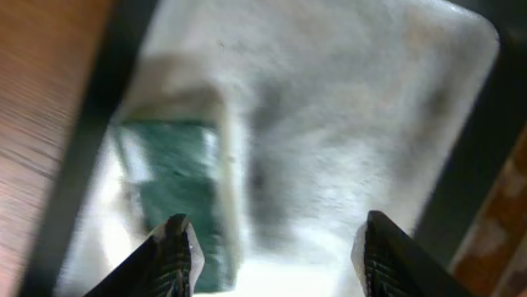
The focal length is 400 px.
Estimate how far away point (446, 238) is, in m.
0.19
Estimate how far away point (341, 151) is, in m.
0.22
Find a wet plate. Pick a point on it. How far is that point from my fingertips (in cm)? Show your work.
Where the fingertips would meet: pixel (276, 233), depth ≈ 9.5 cm
Wet plate: pixel (357, 60), depth ≈ 21.0 cm
Forward = object depth - fingertip depth = 21.0 - 9.5 = 11.5 cm
Right of the fingertips ≈ 4.1 cm
Down from the fingertips ≈ -5.1 cm
Straight-line distance = sqrt(forward^2 + right^2 + down^2) = sqrt(11.5^2 + 4.1^2 + (-5.1)^2) = 13.2 cm
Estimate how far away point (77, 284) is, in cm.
23.3
